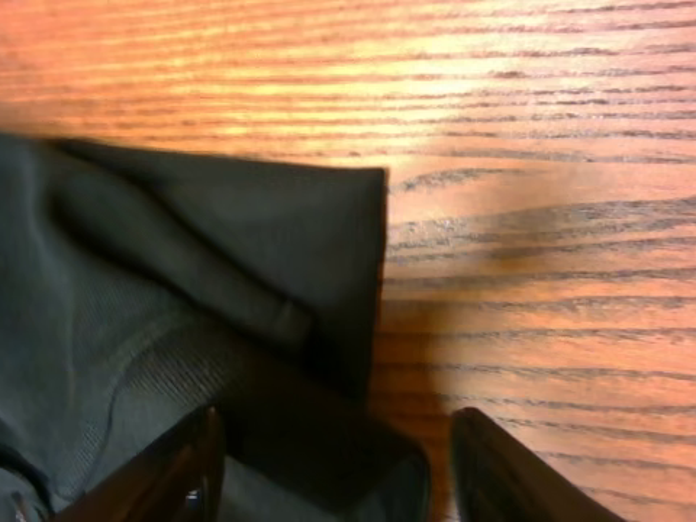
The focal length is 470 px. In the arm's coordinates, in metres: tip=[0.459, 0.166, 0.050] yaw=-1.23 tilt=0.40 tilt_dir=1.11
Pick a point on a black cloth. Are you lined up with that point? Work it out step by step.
Black cloth: pixel (122, 287)
Going straight down, the gripper lands at: (345, 412)
Offset right in the picture ≈ -0.073 m
Offset up in the picture ≈ 0.019 m
Picture right, in the arm's axes = (cos(yaw), sin(yaw)) = (cos(-1.23), sin(-1.23)) = (0.334, -0.942)
Picture up, in the arm's axes = (-sin(yaw), cos(yaw)) = (0.942, 0.334)
Move = offset right × picture right + offset up × picture up = -0.073 × (0.334, -0.942) + 0.019 × (0.942, 0.334) = (-0.006, 0.075) m
Goal = tip + move = (0.459, 0.166) + (-0.006, 0.075) = (0.453, 0.241) m
Length of the move = √((-0.006)² + 0.075²) = 0.075 m
Lined up (within 0.02 m)? 0.075 ≥ 0.02, so no
